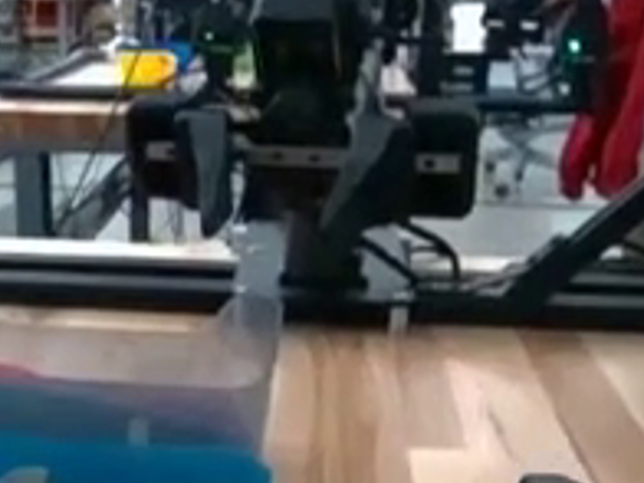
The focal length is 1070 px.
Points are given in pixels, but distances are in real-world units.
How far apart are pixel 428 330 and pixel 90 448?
0.322m

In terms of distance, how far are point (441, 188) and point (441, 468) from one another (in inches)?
6.08

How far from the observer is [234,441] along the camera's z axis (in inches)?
16.26

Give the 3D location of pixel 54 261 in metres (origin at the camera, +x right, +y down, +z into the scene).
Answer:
(-0.204, 0.015, 0.795)

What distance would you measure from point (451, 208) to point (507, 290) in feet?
0.539

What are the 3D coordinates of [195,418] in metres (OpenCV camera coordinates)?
(-0.050, 0.069, 0.409)

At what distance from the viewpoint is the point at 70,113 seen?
118.3cm

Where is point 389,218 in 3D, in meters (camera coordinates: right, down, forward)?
(0.033, -0.011, 0.566)

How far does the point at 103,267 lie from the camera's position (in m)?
0.798

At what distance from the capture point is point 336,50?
565 mm

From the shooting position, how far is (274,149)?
0.580 meters

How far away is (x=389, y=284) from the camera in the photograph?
2.367ft

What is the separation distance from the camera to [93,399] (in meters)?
0.406

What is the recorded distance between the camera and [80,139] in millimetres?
1169

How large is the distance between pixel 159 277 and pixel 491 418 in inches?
12.14

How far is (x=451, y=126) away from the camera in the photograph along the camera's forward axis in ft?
1.878
